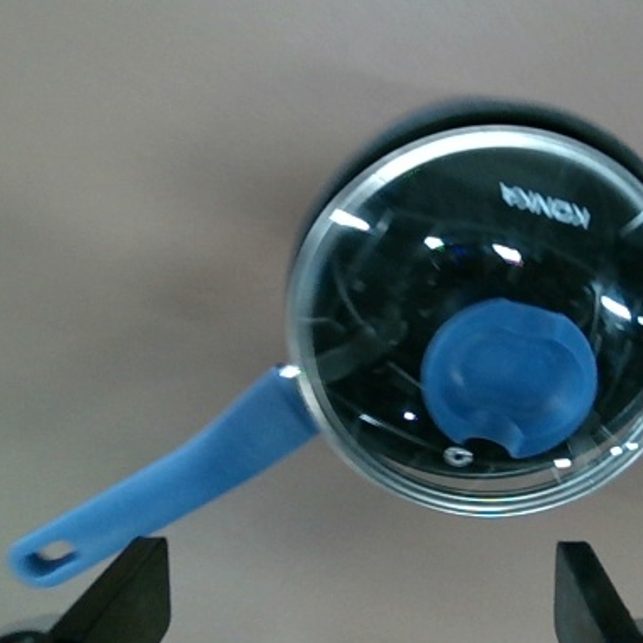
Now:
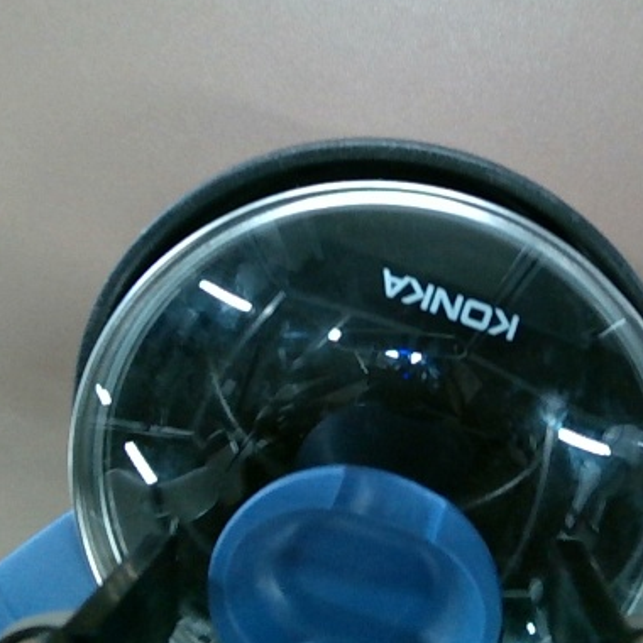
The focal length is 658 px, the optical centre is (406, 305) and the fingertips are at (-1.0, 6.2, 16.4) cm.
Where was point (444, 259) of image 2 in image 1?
[539, 176]
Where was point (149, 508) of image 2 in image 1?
[347, 355]
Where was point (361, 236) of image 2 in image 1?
[487, 163]
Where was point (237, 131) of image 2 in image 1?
[357, 96]
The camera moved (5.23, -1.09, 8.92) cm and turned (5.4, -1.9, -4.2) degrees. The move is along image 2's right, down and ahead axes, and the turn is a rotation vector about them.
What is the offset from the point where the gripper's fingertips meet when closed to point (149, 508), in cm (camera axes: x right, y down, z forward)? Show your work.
In image 1: (347, 355)
Lens distortion: small
Corrected for the turn = (347, 355) rotated by (-5.4, 1.9, 4.2) degrees = (363, 414)
Disparity in x = 363 - 149 = 214 px
Pixels from centre = 363 - 406 = -43 px
Depth = (focal length × move right - pixels from centre × move ahead) / disparity = (658 × 5.23 - (-43) × 8.92) / 214 = (3441.34 - (-383.56)) / 214 = 3824.9 / 214 = 17.9 cm
Right of the camera = (x - centre x) × depth / focal length = (149 - 406) × 17.9 / 658 = -7.0 cm
Down from the camera = (y - centre y) × depth / focal length = (508 - 305) × 17.9 / 658 = 5.5 cm
Offset = (right, down, depth) - fingertips = (-7.0, 5.5, 17.9) - (-1.0, 6.2, 16.4) = (-6.0, -0.7, 1.5) cm
Between the fingers? no
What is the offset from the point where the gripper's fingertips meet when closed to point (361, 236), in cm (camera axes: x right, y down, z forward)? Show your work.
In image 1: (487, 163)
Lens distortion: small
Corrected for the turn = (487, 163) rotated by (-5.4, 1.9, 4.2) degrees = (516, 233)
Disparity in x = 516 - 361 = 155 px
Pixels from centre = 516 - 406 = 110 px
Depth = (focal length × move right - pixels from centre × move ahead) / disparity = (658 × 5.23 - 110 × 8.92) / 155 = (3441.34 - 981.2) / 155 = 2460.14 / 155 = 15.9 cm
Right of the camera = (x - centre x) × depth / focal length = (361 - 406) × 15.9 / 658 = -1.1 cm
Down from the camera = (y - centre y) × depth / focal length = (236 - 305) × 15.9 / 658 = -1.7 cm
Offset = (right, down, depth) - fingertips = (-1.1, -1.7, 15.9) - (-1.0, 6.2, 16.4) = (-0.1, -7.9, -0.5) cm
Between the fingers? no
